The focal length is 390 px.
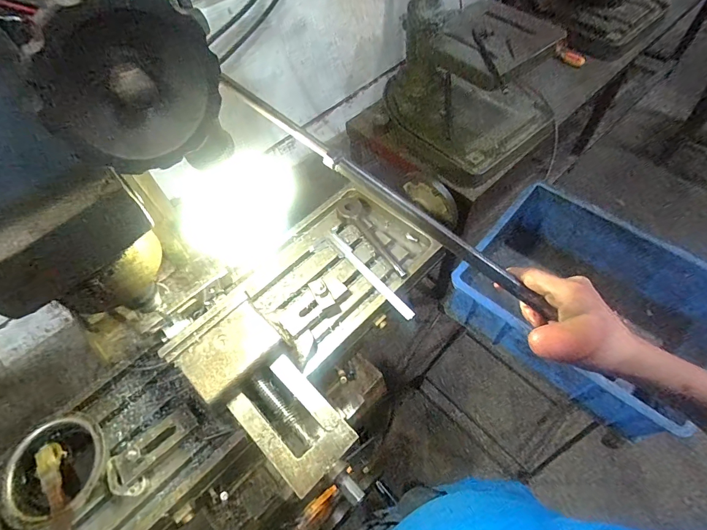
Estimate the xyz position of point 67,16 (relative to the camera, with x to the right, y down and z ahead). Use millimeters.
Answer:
(-136, -118, 185)

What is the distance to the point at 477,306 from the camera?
70.9cm

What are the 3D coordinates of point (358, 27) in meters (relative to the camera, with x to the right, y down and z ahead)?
(0.023, -1.042, 1.706)

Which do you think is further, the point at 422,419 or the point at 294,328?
the point at 422,419

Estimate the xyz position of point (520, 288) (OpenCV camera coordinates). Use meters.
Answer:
(0.161, 0.023, 0.375)

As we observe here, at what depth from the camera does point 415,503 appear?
49.0 cm

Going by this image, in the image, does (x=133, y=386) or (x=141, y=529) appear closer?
(x=141, y=529)

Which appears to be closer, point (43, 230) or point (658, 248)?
point (43, 230)

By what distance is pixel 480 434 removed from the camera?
1311mm

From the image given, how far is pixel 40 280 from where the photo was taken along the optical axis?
0.276 meters

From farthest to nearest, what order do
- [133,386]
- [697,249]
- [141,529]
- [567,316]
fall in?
[697,249] > [133,386] > [141,529] > [567,316]

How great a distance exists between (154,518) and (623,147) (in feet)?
8.647

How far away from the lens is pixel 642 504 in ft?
3.832

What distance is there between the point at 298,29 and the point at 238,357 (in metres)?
1.481

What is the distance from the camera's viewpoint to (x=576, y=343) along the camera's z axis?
335mm

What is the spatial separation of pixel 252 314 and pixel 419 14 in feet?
3.117

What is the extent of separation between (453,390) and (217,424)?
100.1cm

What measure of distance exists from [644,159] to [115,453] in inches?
103.62

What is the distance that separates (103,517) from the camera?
52.7 cm

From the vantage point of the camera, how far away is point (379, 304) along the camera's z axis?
0.655 metres

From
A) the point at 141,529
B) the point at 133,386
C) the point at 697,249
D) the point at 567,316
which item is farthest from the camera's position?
the point at 697,249

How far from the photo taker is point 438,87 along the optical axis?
1118mm

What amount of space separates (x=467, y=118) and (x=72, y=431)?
112.0cm
